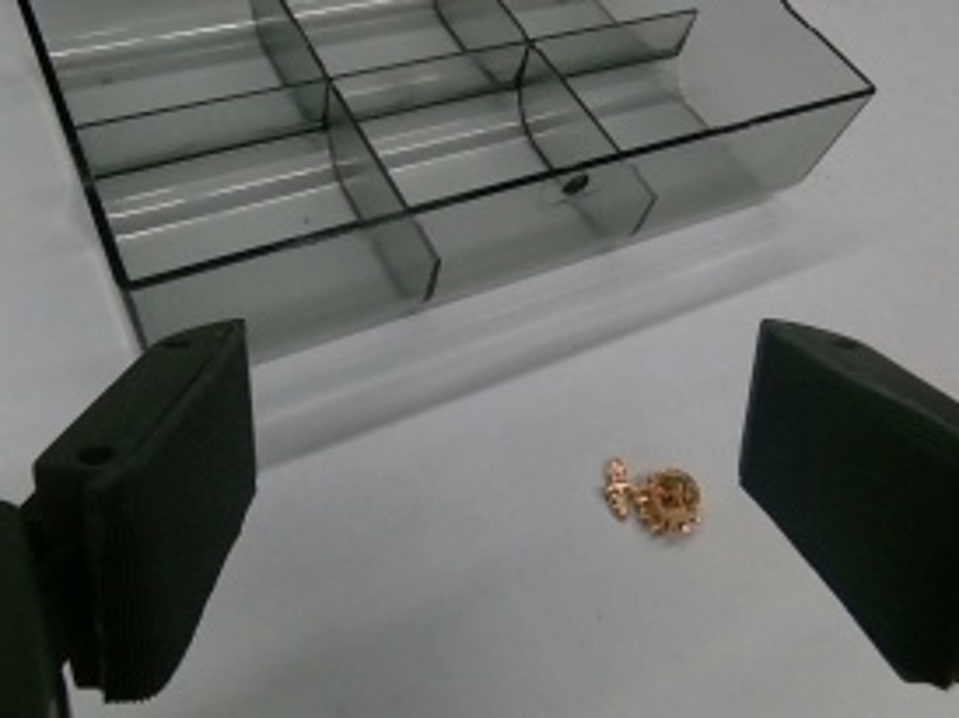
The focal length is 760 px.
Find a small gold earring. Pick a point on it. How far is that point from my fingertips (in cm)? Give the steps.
Where the fingertips would meet: pixel (519, 378), depth: about 11.2 cm
Small gold earring: pixel (656, 499), depth: about 16.6 cm
Forward = object depth - fingertip depth = 16.6 - 11.2 = 5.4 cm
Right of the fingertips: about 3.5 cm
Down from the fingertips: about 2.7 cm
Straight-line distance = sqrt(forward^2 + right^2 + down^2) = sqrt(5.4^2 + 3.5^2 + 2.7^2) = 7.0 cm
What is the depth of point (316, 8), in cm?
23.5
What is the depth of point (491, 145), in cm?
21.6
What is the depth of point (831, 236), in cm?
22.1
